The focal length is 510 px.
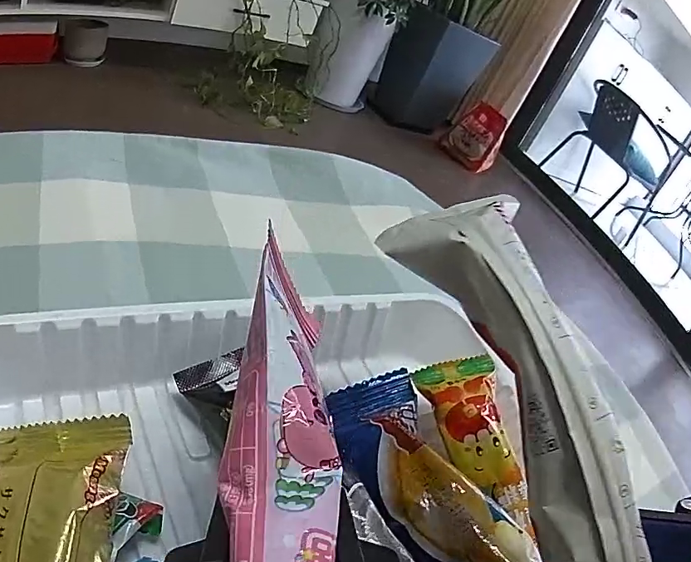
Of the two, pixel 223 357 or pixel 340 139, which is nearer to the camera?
pixel 223 357

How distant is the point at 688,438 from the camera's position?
1.503 m

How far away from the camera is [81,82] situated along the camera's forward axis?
143.0cm

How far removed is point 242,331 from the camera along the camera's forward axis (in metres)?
0.211

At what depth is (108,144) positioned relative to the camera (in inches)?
11.89

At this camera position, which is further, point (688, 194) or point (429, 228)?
point (688, 194)

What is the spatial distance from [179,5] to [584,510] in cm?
176.4

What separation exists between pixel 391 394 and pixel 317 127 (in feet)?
5.588

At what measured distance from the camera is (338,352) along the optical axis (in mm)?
242

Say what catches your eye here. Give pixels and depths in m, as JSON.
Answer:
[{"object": "gold packet", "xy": [47, 525], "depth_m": 0.103}, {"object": "pink packet", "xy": [280, 508], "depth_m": 0.086}]

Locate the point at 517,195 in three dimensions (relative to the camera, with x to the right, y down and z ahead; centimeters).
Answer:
(79.3, -41.2, 226.5)

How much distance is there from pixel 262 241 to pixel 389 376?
0.116m

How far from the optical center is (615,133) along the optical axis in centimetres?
234.2

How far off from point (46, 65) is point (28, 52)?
0.086 metres

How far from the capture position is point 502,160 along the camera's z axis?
256.4cm

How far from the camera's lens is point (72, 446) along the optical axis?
4.96 inches

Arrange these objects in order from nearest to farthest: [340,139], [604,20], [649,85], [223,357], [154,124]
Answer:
1. [223,357]
2. [154,124]
3. [340,139]
4. [604,20]
5. [649,85]

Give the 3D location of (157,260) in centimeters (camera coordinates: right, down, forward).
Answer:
(-9.4, -1.2, 24.6)
